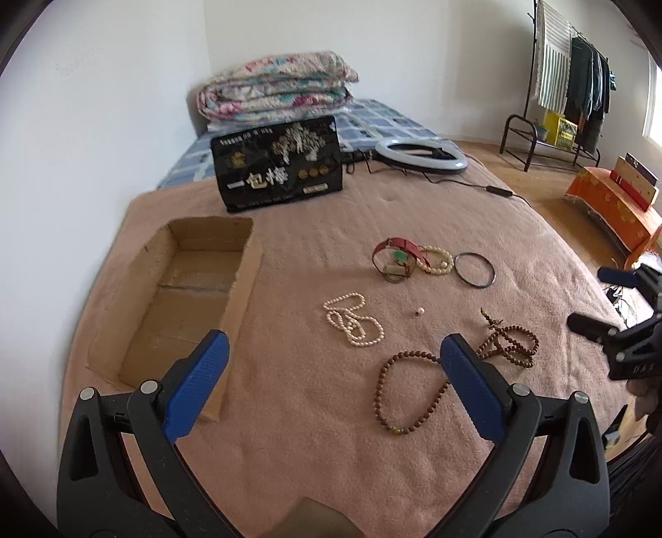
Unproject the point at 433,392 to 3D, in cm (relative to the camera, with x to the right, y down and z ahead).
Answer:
(10.4, 13.5, 22.2)

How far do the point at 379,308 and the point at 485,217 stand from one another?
0.311m

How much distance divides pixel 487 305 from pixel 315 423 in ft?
0.846

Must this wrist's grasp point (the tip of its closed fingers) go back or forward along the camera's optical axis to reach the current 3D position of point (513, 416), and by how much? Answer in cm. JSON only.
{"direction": "back", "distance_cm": 8.0}

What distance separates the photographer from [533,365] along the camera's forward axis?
0.727 ft

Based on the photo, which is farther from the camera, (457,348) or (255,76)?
(255,76)

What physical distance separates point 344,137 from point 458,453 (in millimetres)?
874

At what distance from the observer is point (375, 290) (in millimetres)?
320

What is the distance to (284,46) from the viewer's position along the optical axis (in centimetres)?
110.4

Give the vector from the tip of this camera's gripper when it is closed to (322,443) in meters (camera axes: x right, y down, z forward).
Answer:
(-0.009, 0.135, 0.063)

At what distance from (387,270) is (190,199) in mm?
461

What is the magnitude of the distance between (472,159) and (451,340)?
2.508ft

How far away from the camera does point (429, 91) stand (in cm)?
144.4

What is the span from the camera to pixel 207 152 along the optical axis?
0.804 m

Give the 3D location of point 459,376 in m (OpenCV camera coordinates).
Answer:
(0.051, 0.046, 0.085)

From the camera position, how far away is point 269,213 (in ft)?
1.490

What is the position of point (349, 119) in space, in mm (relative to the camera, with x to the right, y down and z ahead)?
(76, -616, 986)

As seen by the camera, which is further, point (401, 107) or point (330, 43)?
point (401, 107)

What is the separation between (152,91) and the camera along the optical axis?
0.545 metres

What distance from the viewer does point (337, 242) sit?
38.9cm

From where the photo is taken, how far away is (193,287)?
322 millimetres

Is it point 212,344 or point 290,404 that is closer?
point 212,344

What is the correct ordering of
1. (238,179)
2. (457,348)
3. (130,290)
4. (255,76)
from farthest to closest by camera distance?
(255,76)
(238,179)
(130,290)
(457,348)

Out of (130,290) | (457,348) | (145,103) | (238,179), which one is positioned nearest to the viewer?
(457,348)

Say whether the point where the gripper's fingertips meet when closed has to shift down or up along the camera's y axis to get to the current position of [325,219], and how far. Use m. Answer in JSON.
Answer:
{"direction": "up", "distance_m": 0.105}

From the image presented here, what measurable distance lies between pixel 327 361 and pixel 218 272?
0.201m

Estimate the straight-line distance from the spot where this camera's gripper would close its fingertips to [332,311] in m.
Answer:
0.171
